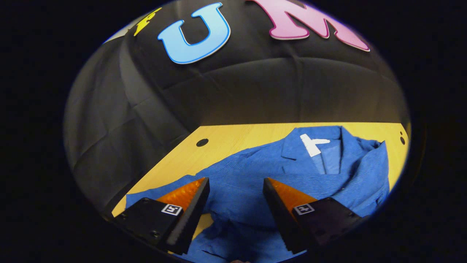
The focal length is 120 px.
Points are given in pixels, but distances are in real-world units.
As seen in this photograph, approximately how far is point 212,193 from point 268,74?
0.374 meters

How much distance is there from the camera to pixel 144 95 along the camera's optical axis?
42.3 centimetres

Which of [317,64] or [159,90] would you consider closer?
[317,64]

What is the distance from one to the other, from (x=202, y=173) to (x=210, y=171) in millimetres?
21

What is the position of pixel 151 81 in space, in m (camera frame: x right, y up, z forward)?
(-0.405, 0.297, 0.403)

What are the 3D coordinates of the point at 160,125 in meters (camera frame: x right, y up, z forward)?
(-0.426, 0.062, 0.565)

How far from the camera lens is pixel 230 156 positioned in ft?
0.971

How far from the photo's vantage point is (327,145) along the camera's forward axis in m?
0.215

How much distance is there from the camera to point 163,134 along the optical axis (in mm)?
617

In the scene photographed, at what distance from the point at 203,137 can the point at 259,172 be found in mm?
300

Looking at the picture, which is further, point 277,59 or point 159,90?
point 159,90

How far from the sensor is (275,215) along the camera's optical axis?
0.263ft

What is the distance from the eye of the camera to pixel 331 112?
278 millimetres

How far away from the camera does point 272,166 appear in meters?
0.228

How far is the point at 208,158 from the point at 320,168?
0.941ft

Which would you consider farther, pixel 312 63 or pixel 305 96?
pixel 305 96

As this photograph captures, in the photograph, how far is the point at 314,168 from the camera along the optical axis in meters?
0.182
